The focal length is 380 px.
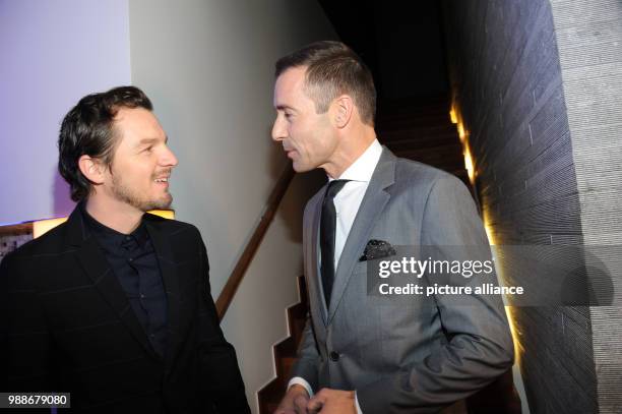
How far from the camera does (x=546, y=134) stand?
141cm

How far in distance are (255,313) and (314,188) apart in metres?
2.37

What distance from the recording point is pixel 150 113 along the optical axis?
1676mm

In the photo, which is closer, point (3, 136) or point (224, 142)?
point (3, 136)

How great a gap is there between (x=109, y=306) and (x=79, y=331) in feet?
0.38

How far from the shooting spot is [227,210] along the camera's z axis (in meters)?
2.76

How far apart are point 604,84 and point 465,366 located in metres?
0.87

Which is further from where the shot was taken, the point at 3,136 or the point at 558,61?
the point at 3,136

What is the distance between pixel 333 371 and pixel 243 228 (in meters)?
1.90

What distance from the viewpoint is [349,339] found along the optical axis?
1.17 m

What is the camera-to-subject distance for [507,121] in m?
2.13

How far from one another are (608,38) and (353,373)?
1213 mm

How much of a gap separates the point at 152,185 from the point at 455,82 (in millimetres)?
4989

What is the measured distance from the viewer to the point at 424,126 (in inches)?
238

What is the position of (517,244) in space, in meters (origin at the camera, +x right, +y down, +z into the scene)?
(1.22, 0.22, 2.24)

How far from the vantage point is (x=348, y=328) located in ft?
3.82

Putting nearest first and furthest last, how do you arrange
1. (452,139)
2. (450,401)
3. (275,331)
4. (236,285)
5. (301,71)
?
1. (450,401)
2. (301,71)
3. (236,285)
4. (275,331)
5. (452,139)

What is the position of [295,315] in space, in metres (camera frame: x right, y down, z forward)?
(-0.15, 1.03, 3.62)

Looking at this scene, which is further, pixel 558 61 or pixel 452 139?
pixel 452 139

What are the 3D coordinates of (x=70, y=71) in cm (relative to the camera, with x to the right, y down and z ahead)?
(-127, -71, 201)

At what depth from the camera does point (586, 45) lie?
1098 mm

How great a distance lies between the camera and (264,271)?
3234 millimetres

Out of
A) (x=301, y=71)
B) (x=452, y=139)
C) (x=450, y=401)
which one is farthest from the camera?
(x=452, y=139)
